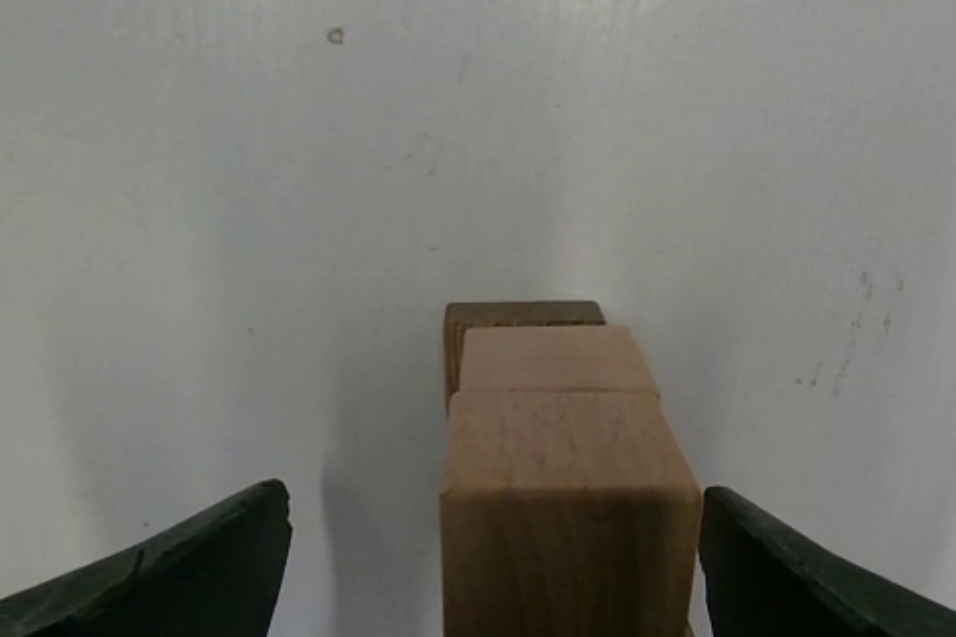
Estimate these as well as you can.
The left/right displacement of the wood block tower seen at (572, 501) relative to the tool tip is 1 centimeter right.
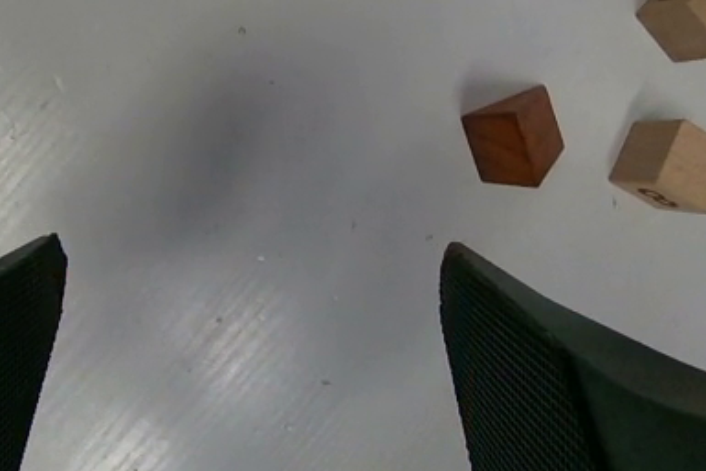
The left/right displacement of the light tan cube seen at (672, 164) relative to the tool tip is 16 centimeters right.
